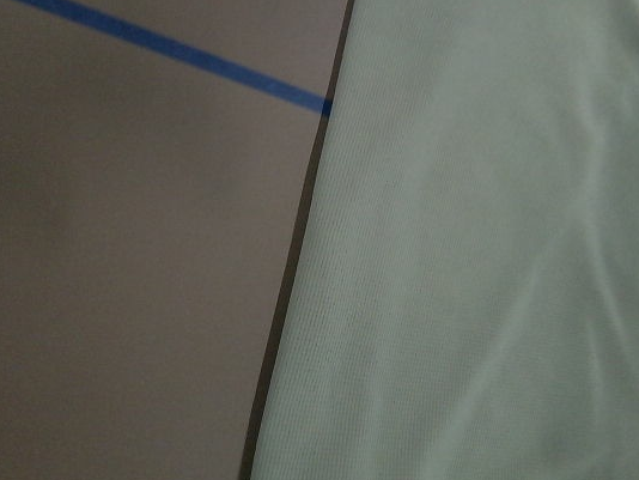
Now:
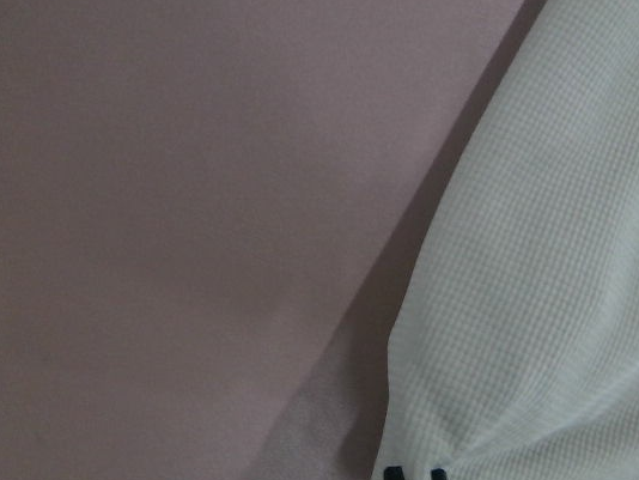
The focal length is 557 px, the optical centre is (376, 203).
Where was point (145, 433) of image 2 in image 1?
out of view
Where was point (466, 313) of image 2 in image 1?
out of view
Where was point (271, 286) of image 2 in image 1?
out of view
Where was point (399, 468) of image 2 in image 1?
out of view
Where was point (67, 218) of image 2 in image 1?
out of view
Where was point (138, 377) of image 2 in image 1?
out of view
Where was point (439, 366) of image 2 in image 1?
out of view
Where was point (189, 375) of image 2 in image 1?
out of view
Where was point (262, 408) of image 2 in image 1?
out of view
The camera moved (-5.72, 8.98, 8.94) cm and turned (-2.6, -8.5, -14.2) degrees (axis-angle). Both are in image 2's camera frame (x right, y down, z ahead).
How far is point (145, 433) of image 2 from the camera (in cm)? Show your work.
In image 1: out of view, so can't triangulate
Depth by eye ≈ 16.3 cm
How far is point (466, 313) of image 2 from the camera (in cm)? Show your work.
In image 1: out of view, so can't triangulate
Depth by eye ≈ 17.7 cm
